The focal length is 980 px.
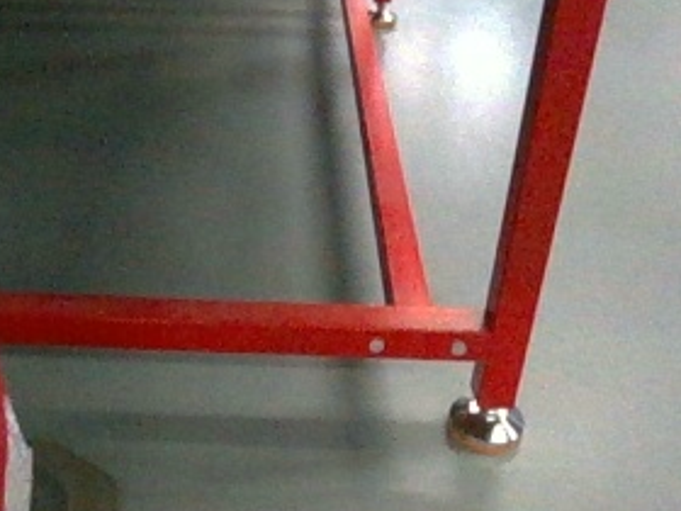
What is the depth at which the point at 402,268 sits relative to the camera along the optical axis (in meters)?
1.065

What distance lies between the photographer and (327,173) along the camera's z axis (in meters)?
1.571

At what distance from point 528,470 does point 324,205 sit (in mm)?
585

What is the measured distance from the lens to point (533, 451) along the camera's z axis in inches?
41.19

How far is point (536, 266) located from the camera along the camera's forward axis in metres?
0.929

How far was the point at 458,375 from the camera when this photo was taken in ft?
3.731

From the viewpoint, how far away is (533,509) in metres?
0.978

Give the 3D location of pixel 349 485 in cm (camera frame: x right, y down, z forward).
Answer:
(0.6, 22.9, 97.9)

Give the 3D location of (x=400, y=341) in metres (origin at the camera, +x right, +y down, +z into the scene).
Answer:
(0.056, 0.085, 0.974)

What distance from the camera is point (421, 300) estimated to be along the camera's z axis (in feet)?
3.347

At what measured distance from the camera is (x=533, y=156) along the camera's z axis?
86.6 cm

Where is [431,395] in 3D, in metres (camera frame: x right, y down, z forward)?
(0.098, 0.156, 1.109)

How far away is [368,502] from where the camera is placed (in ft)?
3.159
